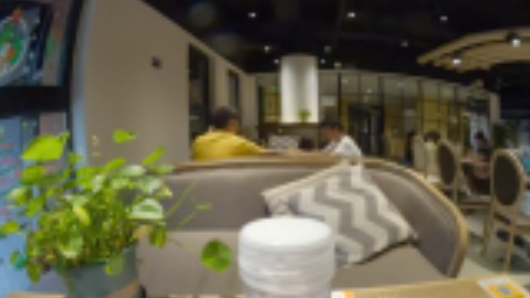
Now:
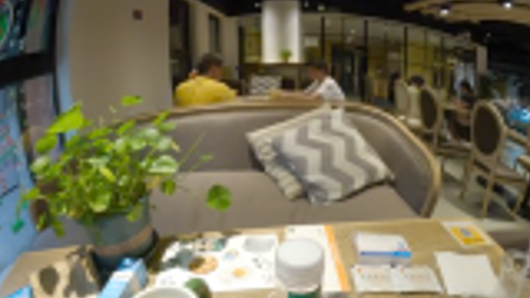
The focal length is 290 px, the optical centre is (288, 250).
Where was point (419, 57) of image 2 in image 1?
[434, 113]
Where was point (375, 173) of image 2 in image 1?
[398, 233]
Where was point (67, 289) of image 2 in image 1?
out of view
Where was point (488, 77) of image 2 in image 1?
[501, 127]
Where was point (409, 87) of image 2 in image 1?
[426, 143]
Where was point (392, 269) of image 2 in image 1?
out of view
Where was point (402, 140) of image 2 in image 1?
[425, 196]
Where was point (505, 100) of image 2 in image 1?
[518, 149]
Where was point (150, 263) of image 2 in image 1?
out of view
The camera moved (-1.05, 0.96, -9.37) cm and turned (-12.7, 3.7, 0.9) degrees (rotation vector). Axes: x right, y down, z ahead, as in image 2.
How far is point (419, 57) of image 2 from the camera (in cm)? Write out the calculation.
Match in image 1: (434, 113)
Lens distortion: too large to triangulate
Depth by eye ~ 480.7 cm
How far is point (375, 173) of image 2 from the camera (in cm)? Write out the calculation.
Match in image 1: (398, 233)
Lens distortion: too large to triangulate
Depth by eye ~ 118.0 cm
